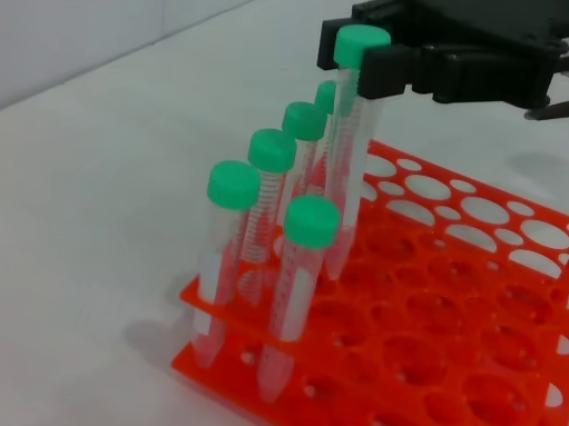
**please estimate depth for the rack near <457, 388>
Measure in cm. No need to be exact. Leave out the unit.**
28

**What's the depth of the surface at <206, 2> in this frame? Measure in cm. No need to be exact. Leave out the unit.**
70

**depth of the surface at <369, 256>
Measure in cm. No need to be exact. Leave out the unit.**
35

